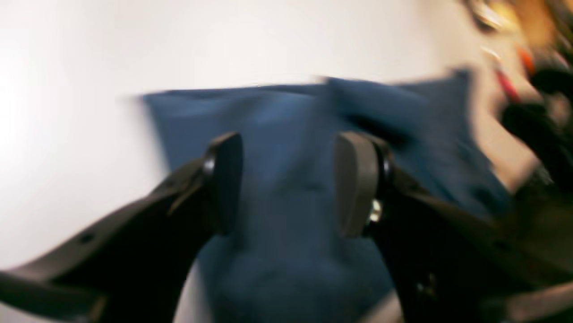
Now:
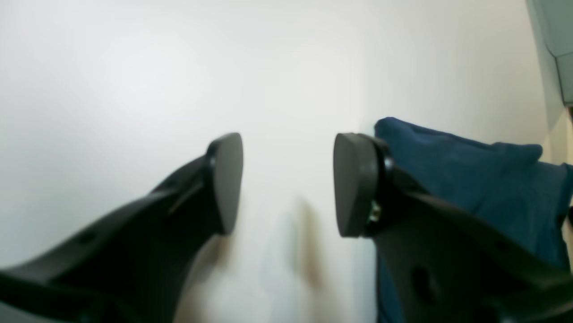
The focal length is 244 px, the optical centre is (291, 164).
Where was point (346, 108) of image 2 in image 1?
[110, 101]
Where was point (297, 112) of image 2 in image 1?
[11, 137]
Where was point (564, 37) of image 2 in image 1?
out of view
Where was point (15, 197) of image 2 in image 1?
out of view
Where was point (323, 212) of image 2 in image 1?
hidden
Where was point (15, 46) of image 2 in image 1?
out of view
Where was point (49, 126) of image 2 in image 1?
out of view
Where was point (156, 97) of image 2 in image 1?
out of view
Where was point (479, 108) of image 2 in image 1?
[336, 35]
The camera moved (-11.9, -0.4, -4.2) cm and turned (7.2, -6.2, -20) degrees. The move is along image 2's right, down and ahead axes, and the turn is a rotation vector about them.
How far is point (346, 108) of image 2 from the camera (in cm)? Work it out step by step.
In image 1: (110, 101)
Lens distortion: small
Without the rotation = (110, 101) rotated by (-7.2, 6.2, 20) degrees = (177, 88)
Parallax in x = 177 - 346 = -169 px
Pixels from centre = 177 - 291 = -114 px
Depth = (focal length · move right - pixels from centre · move ahead) / parallax = (244 · (-11.9) - (-114) · (-4.2)) / (-169) = (-2903.6 - 478.8) / (-169) = -3382.4 / (-169) = 20.0 cm
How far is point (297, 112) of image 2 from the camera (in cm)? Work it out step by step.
In image 1: (11, 137)
Lens distortion: too large to triangulate
Depth by eye ≈ 17.6 cm
